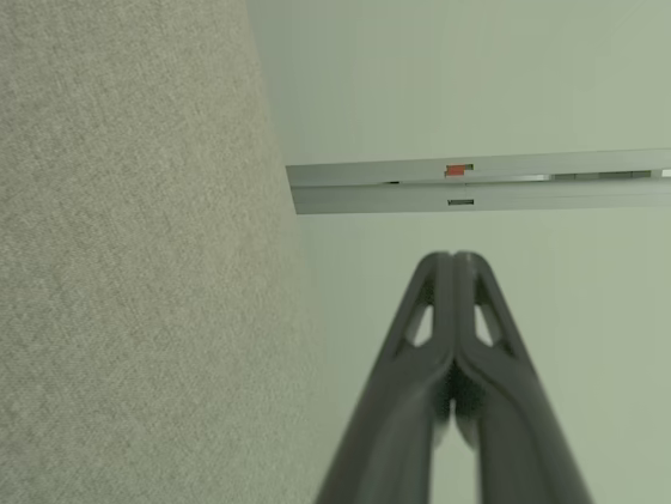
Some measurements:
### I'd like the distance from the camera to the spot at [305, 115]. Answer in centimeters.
75.6

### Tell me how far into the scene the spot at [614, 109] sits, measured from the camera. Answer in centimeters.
66.4

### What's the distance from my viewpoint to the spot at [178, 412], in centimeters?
28.5

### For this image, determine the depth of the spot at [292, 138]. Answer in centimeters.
77.5

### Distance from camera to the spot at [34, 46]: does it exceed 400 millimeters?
Nope.

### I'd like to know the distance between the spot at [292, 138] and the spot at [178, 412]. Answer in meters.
0.538

